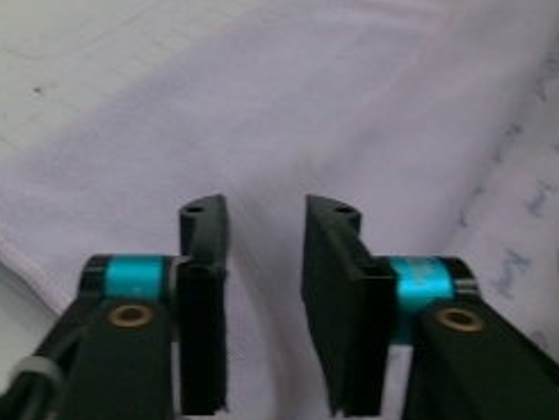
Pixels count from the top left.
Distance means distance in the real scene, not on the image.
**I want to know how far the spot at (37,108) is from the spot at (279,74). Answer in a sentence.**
The distance separating the spot at (37,108) and the spot at (279,74) is roughly 13.8cm.

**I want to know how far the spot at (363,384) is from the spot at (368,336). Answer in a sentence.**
The distance separating the spot at (363,384) and the spot at (368,336) is roughly 0.8cm.

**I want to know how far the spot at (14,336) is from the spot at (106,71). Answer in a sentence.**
The distance separating the spot at (14,336) and the spot at (106,71) is roughly 17.4cm.

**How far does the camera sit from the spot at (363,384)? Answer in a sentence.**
The spot at (363,384) has a depth from the camera of 8.1cm.

